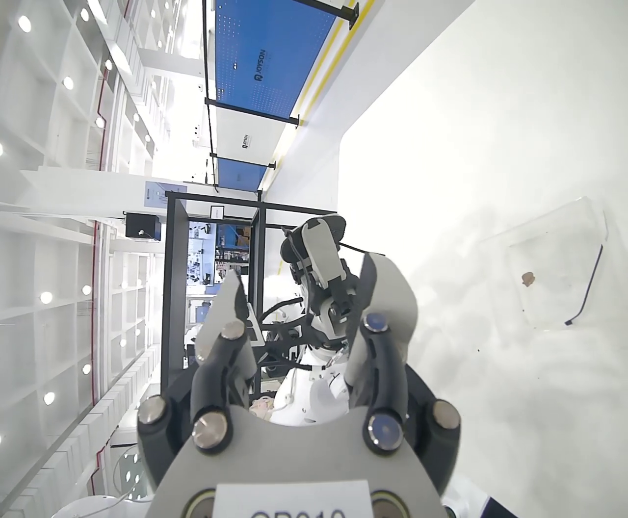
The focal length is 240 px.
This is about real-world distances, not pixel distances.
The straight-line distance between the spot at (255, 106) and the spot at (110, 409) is 4.65 m.
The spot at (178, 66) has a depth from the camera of 3.33 m.
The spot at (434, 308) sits 0.33 m from the camera.
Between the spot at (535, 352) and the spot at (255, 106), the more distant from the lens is the spot at (255, 106).
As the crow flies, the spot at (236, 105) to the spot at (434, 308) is 2.88 m.
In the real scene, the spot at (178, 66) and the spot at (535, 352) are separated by 4.89 m, point to point.
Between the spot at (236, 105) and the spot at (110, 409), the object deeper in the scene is the spot at (110, 409).
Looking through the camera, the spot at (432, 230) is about 0.34 m away.
